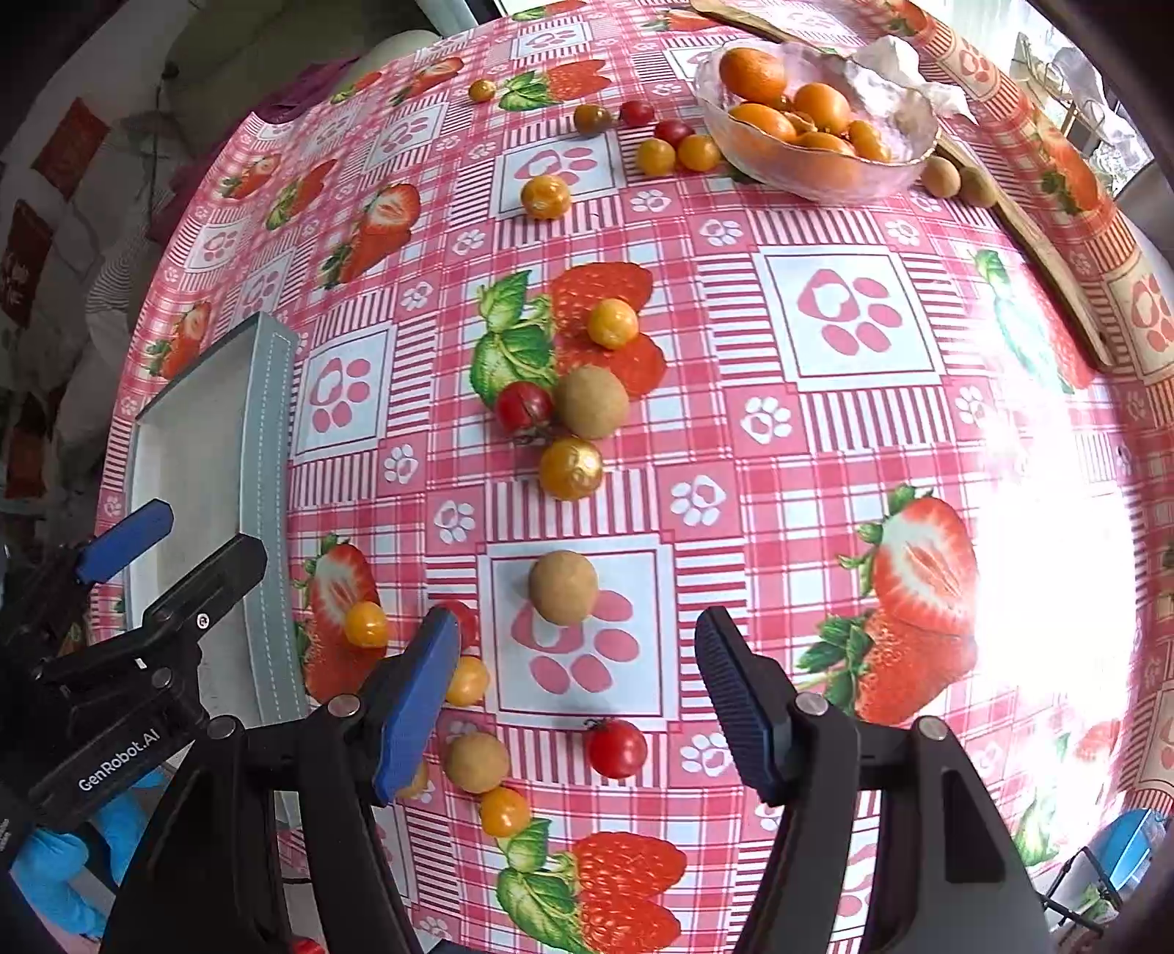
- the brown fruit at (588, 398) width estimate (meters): 0.024
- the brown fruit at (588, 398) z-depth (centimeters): 15.1
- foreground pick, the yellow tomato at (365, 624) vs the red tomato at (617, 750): red tomato
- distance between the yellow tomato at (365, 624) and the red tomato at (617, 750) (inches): 4.5
